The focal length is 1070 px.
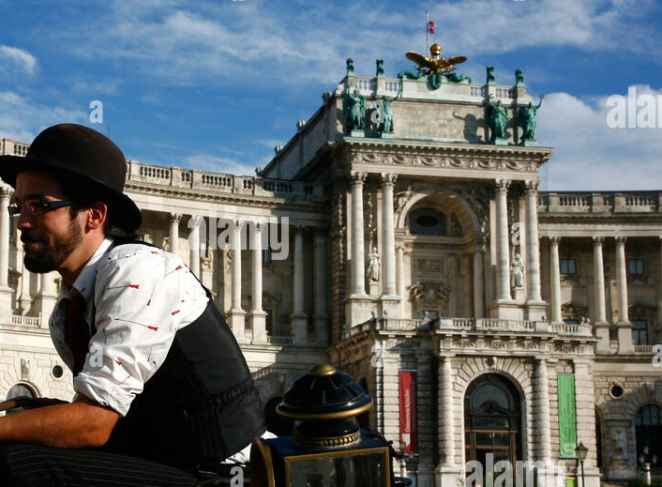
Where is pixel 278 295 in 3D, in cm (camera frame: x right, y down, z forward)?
(-340, 337, 7021)

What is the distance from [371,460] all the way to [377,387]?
185 feet

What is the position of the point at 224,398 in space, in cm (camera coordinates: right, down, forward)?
(-36, 53, 366)

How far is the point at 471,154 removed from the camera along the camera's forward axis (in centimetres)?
6873

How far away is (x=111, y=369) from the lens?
327 cm

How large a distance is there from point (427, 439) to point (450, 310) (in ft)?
43.8

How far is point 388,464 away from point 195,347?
3.13 ft

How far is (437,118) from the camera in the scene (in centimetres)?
6964

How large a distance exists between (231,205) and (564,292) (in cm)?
2413

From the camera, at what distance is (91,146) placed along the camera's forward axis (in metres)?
3.75

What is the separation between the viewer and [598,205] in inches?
2989

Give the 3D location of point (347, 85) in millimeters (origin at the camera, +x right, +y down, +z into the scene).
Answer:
(997, -9891, 68262)

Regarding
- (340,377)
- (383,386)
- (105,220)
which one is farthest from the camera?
(383,386)

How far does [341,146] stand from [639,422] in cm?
2647

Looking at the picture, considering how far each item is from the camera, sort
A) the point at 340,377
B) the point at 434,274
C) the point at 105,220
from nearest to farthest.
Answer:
the point at 340,377, the point at 105,220, the point at 434,274

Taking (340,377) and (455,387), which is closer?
(340,377)

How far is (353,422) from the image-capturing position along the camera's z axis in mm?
2951

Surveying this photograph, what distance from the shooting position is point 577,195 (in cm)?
7614

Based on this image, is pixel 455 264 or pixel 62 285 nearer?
pixel 62 285

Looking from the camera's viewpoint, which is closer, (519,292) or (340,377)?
(340,377)

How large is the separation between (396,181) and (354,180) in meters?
2.80

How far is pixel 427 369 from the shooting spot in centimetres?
5964

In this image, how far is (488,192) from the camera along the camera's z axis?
6977 cm
